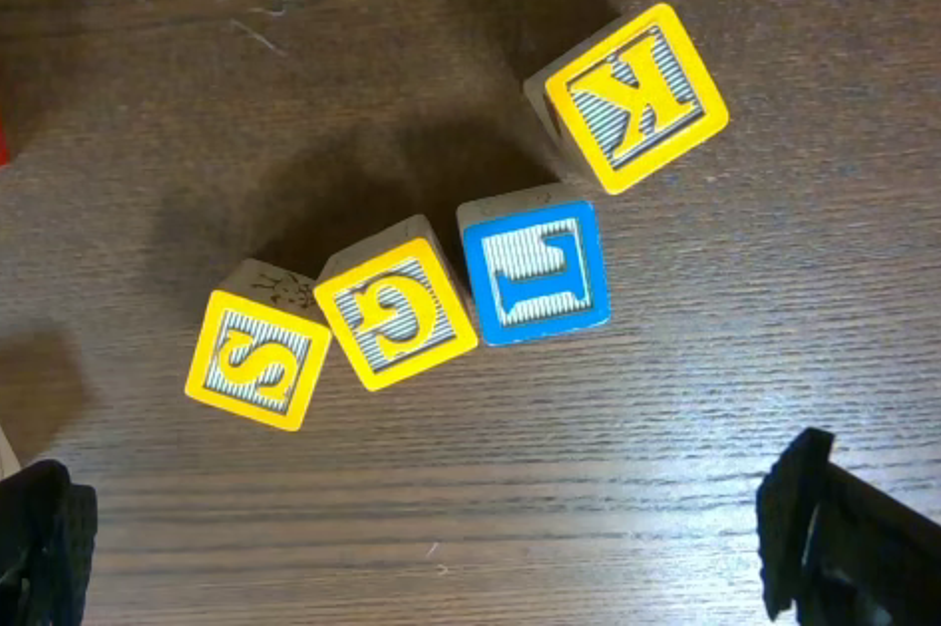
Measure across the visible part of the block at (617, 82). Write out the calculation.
Physical span ≈ 3.2 cm
Edge pixels: (591, 39), (667, 162)
Span in the image = √((667 - 591)² + (162 - 39)²) = 145 px
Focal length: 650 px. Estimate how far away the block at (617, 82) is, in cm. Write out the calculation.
Depth = focal length × physical span / span in the image = 650 × 3.2 / 145 = 14.3 cm
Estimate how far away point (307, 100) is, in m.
0.170
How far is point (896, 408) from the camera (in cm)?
18.7
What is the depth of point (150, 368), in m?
0.193
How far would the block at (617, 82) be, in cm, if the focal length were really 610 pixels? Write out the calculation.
Depth = focal length × physical span / span in the image = 610 × 3.2 / 145 = 13.5 cm
